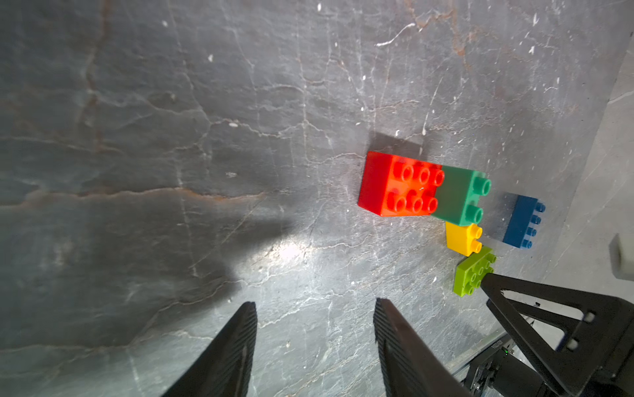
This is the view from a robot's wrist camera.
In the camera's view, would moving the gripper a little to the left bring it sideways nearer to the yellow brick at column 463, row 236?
no
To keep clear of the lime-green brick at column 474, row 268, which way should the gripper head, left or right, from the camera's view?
left
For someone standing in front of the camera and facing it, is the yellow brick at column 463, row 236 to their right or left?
left
